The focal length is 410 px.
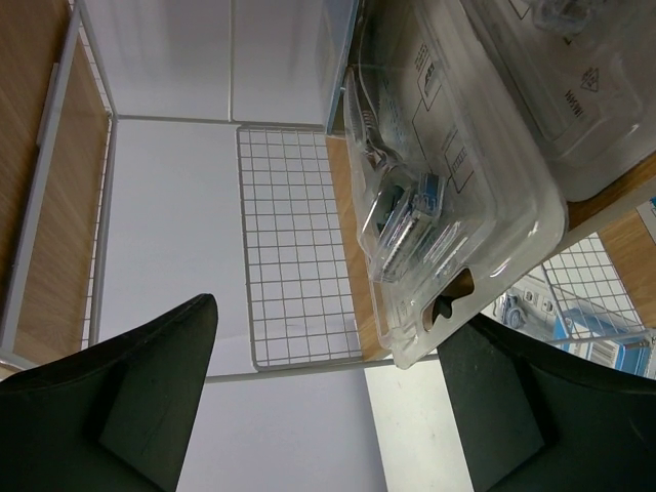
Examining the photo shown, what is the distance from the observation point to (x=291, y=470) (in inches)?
35.13

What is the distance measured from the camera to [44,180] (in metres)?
0.17

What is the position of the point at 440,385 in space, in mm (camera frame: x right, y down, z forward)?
(182, 225, 641)

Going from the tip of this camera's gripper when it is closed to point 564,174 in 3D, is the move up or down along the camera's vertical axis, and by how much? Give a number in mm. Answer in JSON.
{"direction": "up", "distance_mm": 35}

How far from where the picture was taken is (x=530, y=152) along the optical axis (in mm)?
87

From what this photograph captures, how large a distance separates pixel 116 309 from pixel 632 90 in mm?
255

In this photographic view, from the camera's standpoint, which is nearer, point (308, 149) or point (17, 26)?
point (17, 26)

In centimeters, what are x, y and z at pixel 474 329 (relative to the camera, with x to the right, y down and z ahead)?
(3.9, 2.3, 10.7)

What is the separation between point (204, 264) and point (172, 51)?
0.474ft

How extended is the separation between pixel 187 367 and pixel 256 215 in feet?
0.58

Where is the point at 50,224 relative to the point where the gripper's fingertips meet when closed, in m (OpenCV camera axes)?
(-0.123, -0.028, 0.034)

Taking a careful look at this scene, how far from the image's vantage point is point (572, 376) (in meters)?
0.07

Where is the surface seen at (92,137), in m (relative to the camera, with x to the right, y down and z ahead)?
(-0.148, -0.068, 0.254)

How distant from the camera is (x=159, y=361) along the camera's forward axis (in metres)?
0.10

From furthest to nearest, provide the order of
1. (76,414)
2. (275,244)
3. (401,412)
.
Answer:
(401,412)
(275,244)
(76,414)

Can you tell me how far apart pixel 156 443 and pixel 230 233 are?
0.19 metres

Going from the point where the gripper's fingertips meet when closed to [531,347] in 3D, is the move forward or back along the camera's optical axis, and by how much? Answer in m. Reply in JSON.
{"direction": "back", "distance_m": 0.061}

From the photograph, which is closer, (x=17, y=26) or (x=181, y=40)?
(x=17, y=26)

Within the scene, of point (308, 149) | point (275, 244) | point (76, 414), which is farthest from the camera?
point (308, 149)

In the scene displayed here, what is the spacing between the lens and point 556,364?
77 mm

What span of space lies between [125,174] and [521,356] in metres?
0.28

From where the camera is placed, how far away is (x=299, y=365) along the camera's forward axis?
0.25 metres

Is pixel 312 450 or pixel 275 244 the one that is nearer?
pixel 275 244

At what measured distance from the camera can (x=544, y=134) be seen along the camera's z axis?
0.10 meters

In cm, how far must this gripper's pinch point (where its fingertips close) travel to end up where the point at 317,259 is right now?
13.4

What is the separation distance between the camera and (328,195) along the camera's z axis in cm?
30.6

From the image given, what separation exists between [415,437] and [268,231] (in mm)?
614
